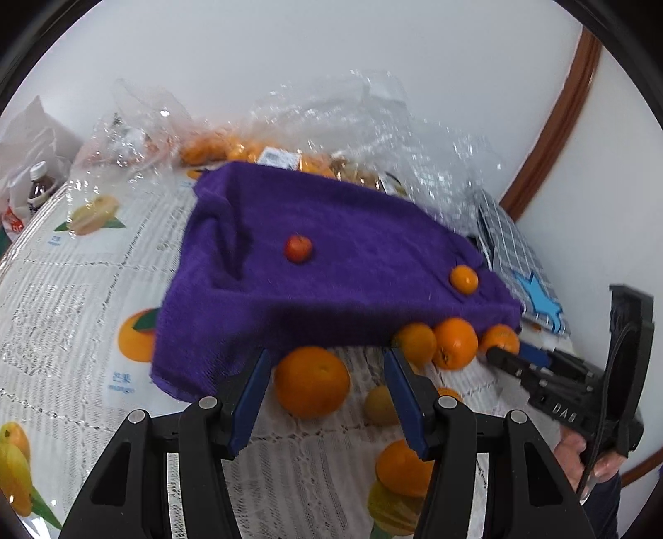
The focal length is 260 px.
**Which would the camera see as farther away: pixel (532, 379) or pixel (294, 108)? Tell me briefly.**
Comparing pixel (532, 379) with pixel (294, 108), the object at greater depth is pixel (294, 108).

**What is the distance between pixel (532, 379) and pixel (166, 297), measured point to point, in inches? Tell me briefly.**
The 3D distance between pixel (532, 379) and pixel (166, 297) comes to 10.4 inches.

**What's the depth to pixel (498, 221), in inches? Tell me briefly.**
Pixel (498, 221) is at a depth of 17.2 inches.

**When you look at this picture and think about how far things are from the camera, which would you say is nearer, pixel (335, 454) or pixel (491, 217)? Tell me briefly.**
Looking at pixel (335, 454) and pixel (491, 217), what sits nearer the lens is pixel (335, 454).

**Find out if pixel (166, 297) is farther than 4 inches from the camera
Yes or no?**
Yes

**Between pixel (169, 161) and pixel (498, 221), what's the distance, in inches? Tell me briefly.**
distance from pixel (169, 161) to pixel (498, 221) is roughly 23.1 inches

